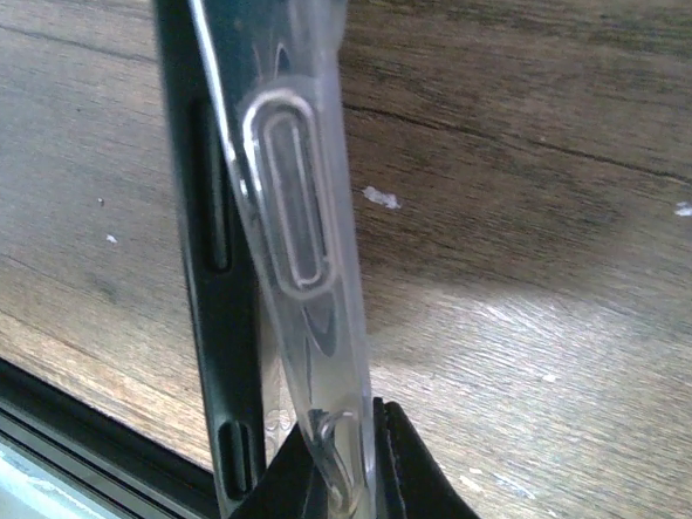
Checking: how far is the surface at column 29, row 42 from the surface at column 426, row 461? [cm] No need to be exact. Format: JSON Answer: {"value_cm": 16}
Estimate how far from the lens the surface at column 109, row 371 is. [cm] No need to be exact. Format: JSON Answer: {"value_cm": 21}
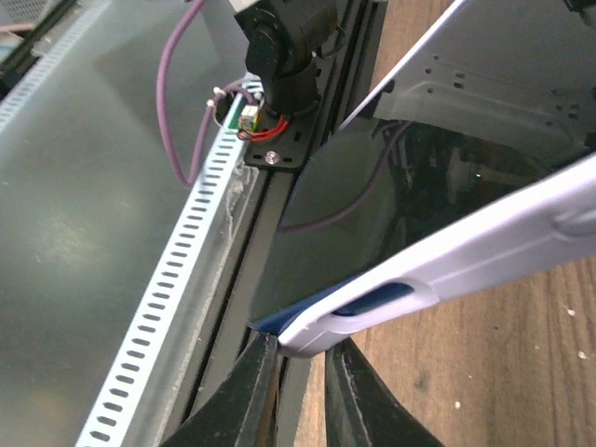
Checking: how far is the surface at column 79, row 31 from the surface at column 488, row 335? [cm] No need to be exact. Format: JSON Answer: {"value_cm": 76}
Estimate how far from the lens the surface at column 102, row 38 is. [cm] No need to be exact. Format: JSON Answer: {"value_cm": 61}
